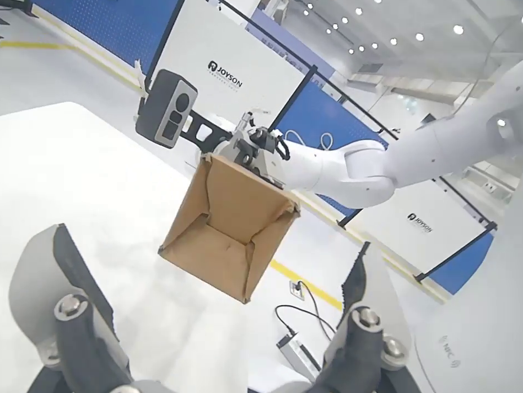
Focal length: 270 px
(1) check: width of the carton @ (230, 233) < 11 cm? Return JSON.
Solution: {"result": true}
